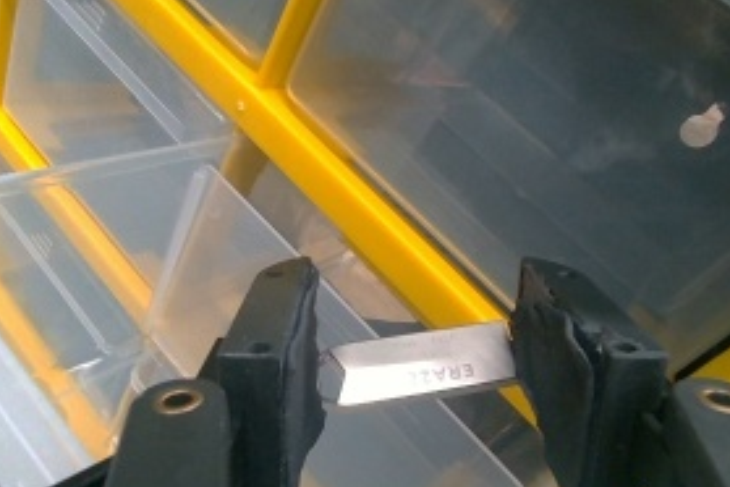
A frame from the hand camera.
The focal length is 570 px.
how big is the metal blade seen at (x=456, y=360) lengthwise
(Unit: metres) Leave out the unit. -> 0.030
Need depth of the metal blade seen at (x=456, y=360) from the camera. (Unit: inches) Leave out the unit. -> 3.6
